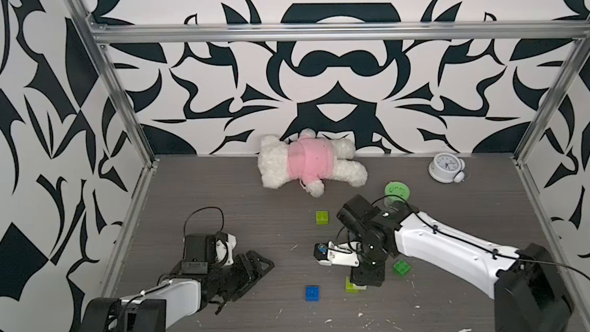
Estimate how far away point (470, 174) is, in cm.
116.3
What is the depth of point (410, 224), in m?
0.629
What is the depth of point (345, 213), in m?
0.743
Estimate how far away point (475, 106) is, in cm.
114.6
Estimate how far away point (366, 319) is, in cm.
90.6
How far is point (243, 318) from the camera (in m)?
0.906
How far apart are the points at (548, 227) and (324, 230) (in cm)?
64.6
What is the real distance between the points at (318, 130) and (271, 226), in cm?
33.6
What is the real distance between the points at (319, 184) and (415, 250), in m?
0.535
